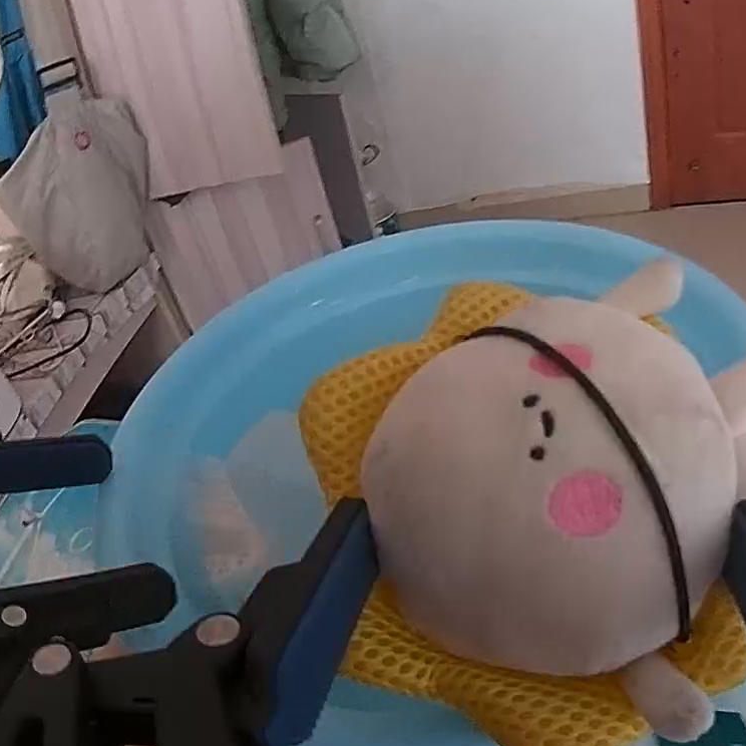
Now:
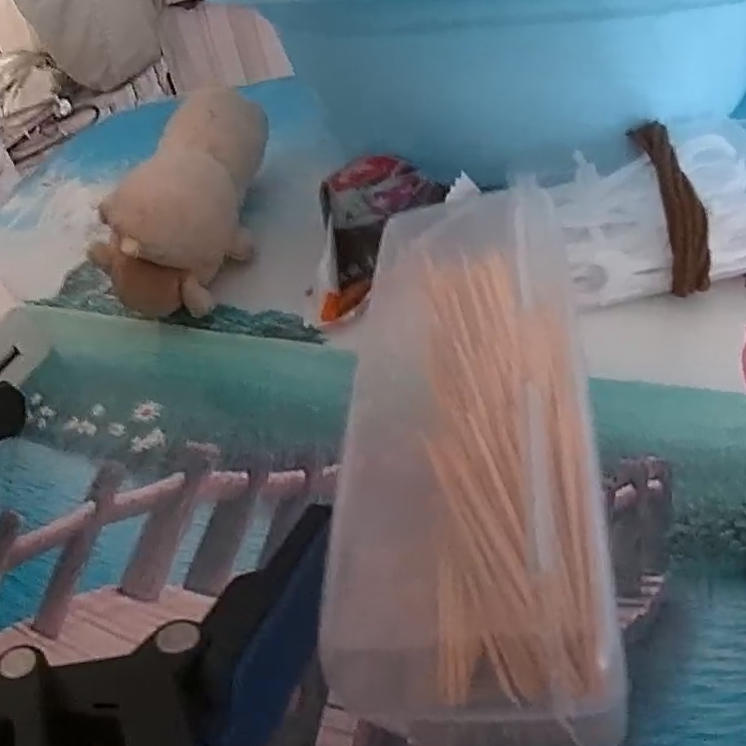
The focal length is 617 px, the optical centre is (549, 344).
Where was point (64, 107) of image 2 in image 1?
[58, 310]
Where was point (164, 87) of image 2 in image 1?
[157, 283]
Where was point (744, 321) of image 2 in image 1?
out of view
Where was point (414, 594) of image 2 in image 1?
out of view
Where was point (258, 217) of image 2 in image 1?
hidden
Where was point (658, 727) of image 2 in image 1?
out of view
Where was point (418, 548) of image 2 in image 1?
out of view
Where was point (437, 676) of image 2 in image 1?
out of view
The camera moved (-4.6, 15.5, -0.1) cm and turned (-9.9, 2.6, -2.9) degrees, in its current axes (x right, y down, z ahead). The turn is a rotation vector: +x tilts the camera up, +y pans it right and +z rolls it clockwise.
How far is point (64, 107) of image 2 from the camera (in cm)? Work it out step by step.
Match in image 1: (58, 310)
Lens distortion: too large to triangulate
Depth ≈ 70.5 cm
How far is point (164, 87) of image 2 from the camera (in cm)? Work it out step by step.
Match in image 1: (157, 283)
Lens distortion: too large to triangulate
Depth ≈ 86.6 cm
